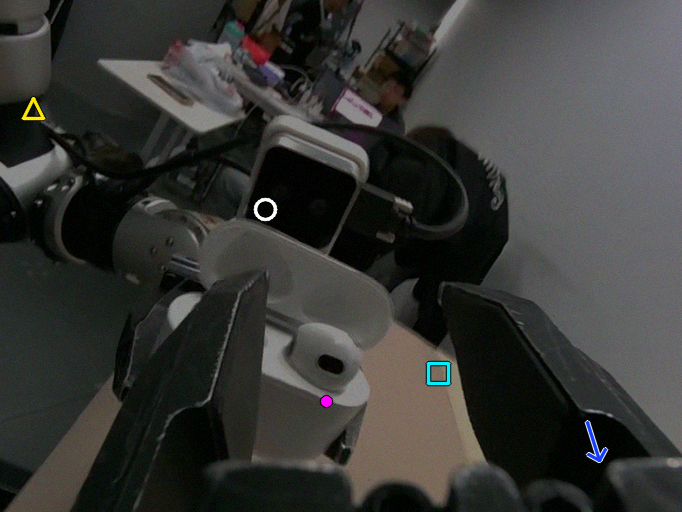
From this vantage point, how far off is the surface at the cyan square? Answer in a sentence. Seen from the camera, the surface at the cyan square lies at a depth of 69 cm.
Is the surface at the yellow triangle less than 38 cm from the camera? Yes
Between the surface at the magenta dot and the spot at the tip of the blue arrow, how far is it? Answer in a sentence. The actual distance between the spot at the tip of the blue arrow and the surface at the magenta dot is close to 8 cm.
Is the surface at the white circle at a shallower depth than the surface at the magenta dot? No
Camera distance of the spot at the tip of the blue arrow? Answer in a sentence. In camera coordinates, the spot at the tip of the blue arrow has a depth of 6 cm.
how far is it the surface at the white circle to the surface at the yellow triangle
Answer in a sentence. The actual distance between the surface at the white circle and the surface at the yellow triangle is close to 18 cm.
